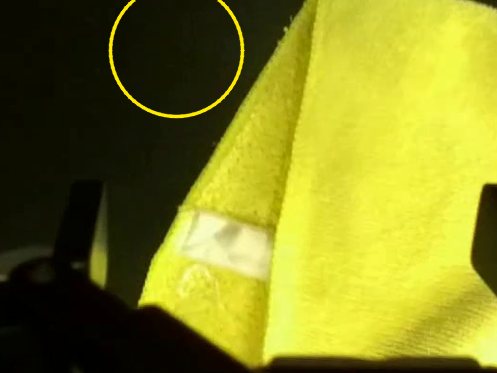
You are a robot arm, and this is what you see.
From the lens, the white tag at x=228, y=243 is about 0.27 m away.
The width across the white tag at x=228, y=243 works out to 0.02 m.
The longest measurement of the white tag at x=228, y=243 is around 0.04 m.
